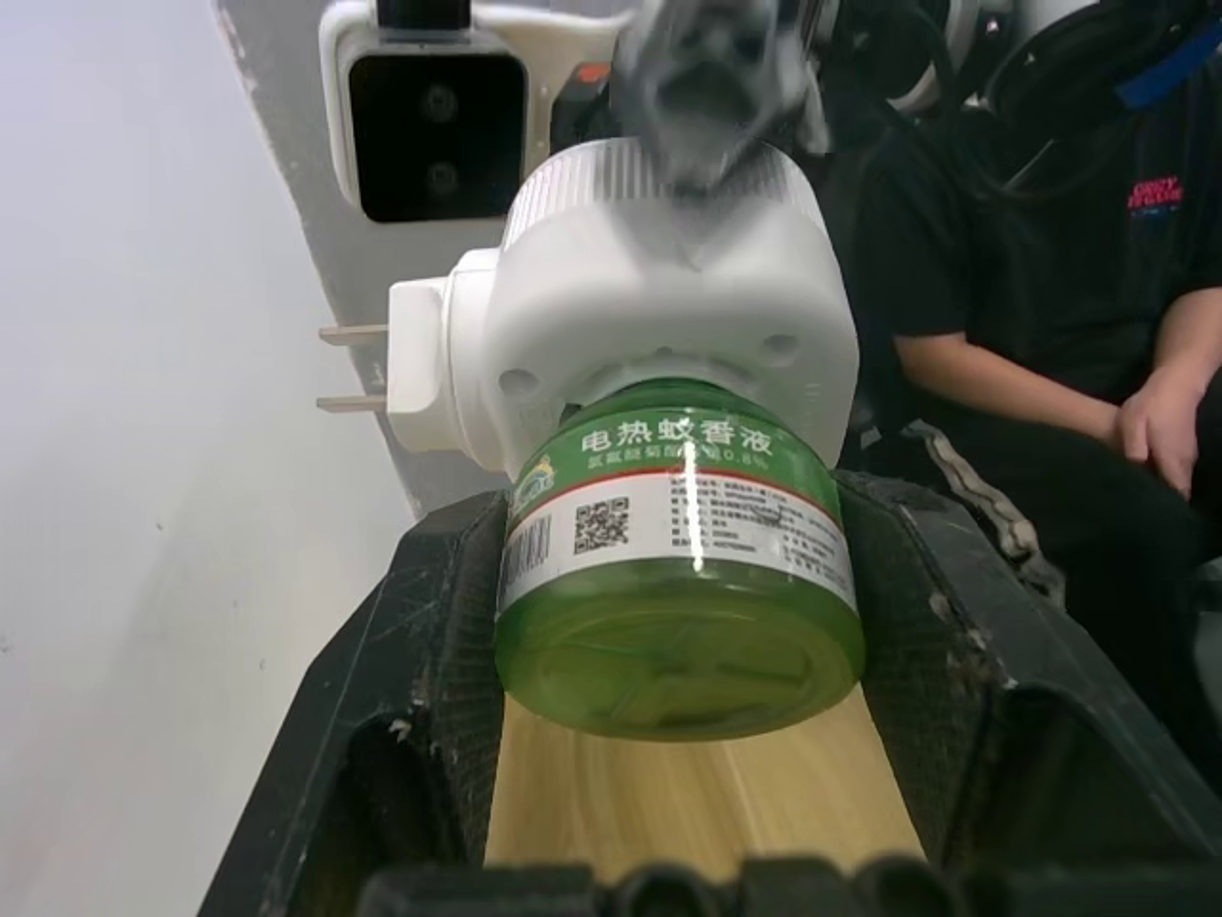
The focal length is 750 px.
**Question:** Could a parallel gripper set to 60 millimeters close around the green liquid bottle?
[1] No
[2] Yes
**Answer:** 2

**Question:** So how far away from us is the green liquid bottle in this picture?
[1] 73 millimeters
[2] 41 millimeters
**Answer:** 1

